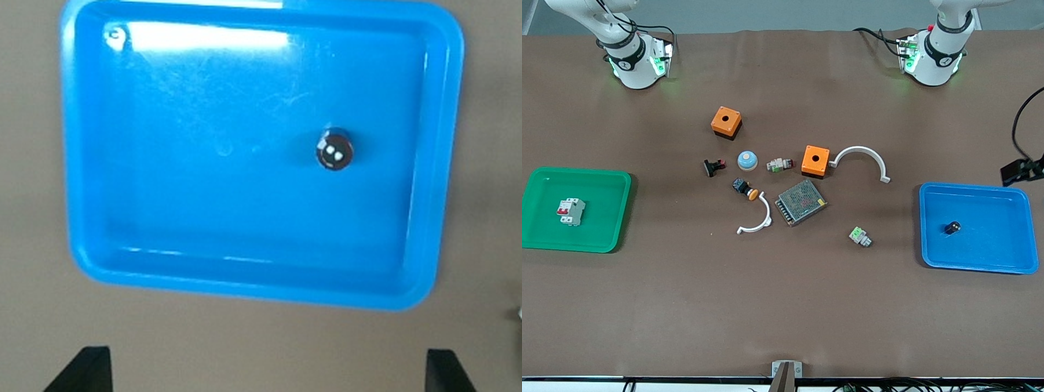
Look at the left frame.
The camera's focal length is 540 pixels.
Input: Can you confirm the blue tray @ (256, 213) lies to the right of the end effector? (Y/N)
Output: N
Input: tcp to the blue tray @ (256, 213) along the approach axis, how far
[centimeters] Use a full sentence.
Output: The axial distance from the jaws to the blue tray @ (256, 213) is 33.5 cm.
